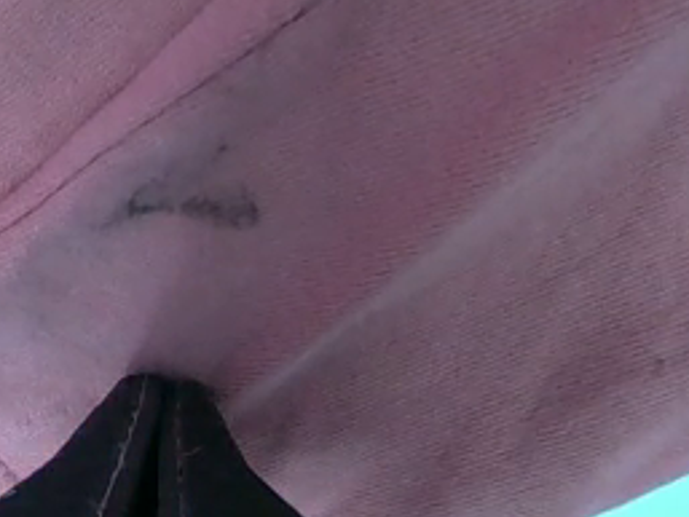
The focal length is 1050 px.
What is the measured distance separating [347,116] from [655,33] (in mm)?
33

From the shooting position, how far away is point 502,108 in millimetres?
116

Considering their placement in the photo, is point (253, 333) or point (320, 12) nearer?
point (320, 12)

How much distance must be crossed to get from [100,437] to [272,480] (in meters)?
0.040

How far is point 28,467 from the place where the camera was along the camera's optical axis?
0.153 metres

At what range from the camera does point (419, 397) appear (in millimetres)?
137

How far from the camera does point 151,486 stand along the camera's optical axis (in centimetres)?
10.7

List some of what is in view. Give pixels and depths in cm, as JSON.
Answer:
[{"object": "cloth", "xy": [242, 81], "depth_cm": 11.8}]

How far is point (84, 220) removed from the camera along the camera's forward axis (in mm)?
129

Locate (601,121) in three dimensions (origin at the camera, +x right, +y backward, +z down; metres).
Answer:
(0.027, -0.116, -0.014)

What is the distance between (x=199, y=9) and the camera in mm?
117

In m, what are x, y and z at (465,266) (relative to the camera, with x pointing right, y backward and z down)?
(0.014, -0.127, 0.001)

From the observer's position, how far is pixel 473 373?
0.441 feet

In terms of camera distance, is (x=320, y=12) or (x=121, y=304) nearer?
(x=320, y=12)

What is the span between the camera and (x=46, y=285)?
0.135 meters

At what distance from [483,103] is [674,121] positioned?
20 millimetres

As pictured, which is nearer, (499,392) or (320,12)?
(320,12)

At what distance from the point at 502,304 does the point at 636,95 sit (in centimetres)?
2.9
